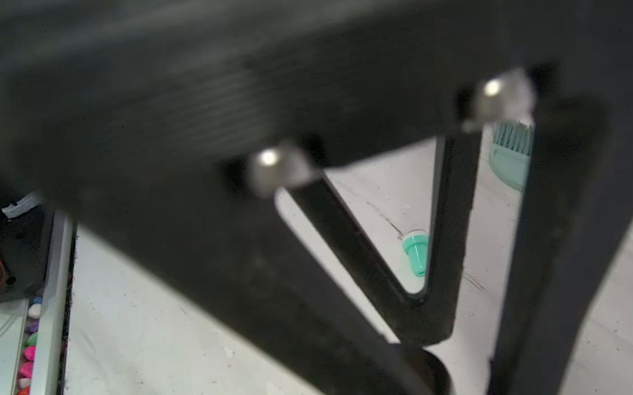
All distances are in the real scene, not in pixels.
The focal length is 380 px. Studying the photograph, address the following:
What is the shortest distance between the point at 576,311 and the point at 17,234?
1.337 ft

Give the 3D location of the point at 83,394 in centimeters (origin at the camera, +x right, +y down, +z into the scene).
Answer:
(-14.9, 12.3, 27.3)

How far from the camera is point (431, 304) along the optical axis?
10.4cm

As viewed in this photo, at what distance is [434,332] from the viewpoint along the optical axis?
0.347 ft

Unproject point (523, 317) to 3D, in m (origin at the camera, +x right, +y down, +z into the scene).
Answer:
(0.028, 0.015, 0.045)

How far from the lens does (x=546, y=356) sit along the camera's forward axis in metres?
0.05

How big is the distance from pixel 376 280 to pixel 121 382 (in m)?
0.25

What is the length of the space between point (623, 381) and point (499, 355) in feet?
1.08

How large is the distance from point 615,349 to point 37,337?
45.5cm

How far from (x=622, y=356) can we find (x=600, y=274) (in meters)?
0.34

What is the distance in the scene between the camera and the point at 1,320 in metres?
0.31

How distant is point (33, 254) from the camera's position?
0.34 meters

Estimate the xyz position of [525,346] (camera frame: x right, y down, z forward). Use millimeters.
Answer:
(29, 19, 46)

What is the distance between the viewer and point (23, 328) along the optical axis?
1.015 feet

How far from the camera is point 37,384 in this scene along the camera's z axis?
0.28 meters

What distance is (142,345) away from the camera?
0.29 m

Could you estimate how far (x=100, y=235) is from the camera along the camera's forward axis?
0.04 meters
